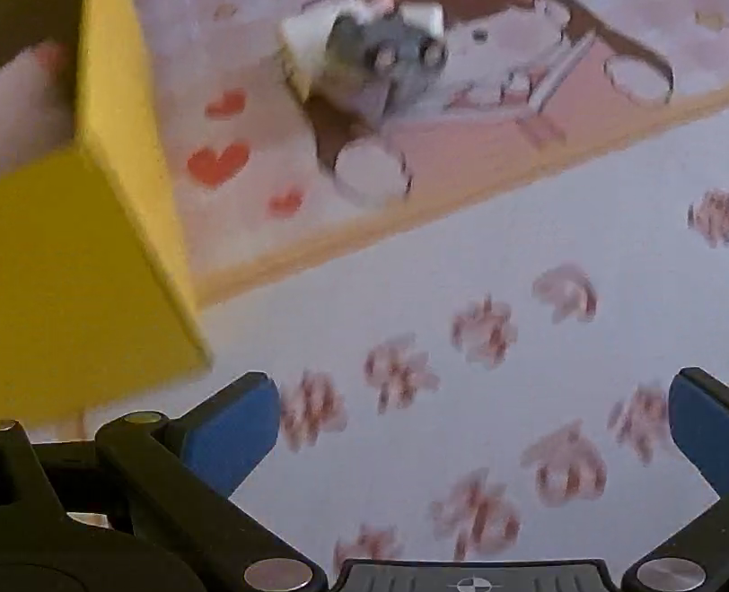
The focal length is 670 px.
range offset point 596,532 behind point 40,580: 0.143m
line length point 603,78 to point 596,532: 0.248m
farther of point 601,317 and point 603,78: point 603,78
point 262,495 → point 270,359 length: 0.056m
farther object (point 716,106 | point 270,359): point 716,106
Euclidean point 40,580–point 716,106: 0.365m
point 262,495 camera range: 0.229m
